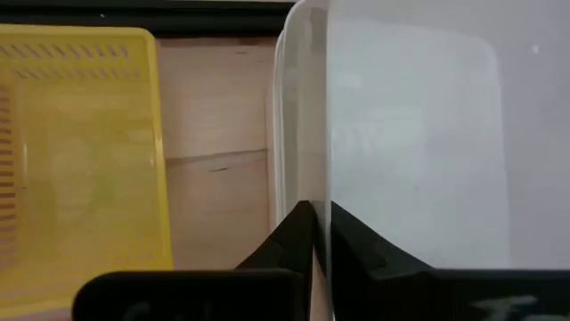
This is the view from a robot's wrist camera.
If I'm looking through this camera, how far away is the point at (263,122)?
24.1 centimetres

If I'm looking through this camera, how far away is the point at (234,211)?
23.2 centimetres

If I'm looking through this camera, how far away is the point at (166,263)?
21.2 centimetres

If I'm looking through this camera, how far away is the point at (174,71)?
22.9 centimetres

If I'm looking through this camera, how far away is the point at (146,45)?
18.3 centimetres

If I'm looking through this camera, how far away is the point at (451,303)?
3.6 centimetres

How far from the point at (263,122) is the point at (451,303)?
21.6 centimetres

